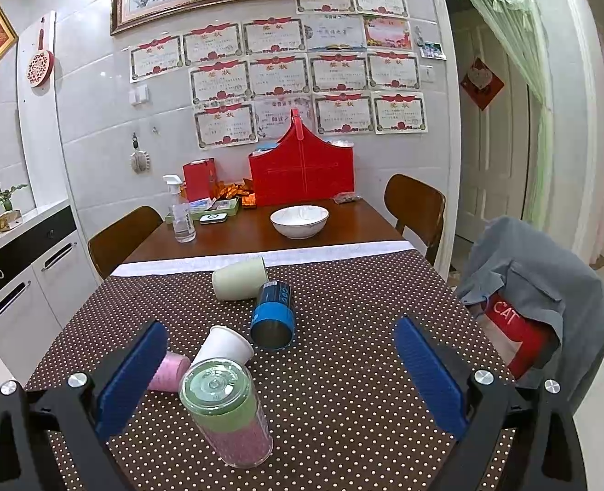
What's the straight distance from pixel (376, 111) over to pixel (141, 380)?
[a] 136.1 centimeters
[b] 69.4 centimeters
[a] 136.1 centimeters
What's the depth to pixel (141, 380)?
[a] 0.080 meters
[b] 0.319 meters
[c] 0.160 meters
[a] 0.080 meters
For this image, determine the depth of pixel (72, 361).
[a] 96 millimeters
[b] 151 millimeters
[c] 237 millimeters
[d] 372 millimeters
[d] 372 millimeters
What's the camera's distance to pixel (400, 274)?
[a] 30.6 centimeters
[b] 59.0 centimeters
[b] 59.0 centimeters
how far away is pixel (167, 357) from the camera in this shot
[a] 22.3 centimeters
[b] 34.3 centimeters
[b] 34.3 centimeters
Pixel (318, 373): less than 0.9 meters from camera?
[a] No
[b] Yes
[b] Yes
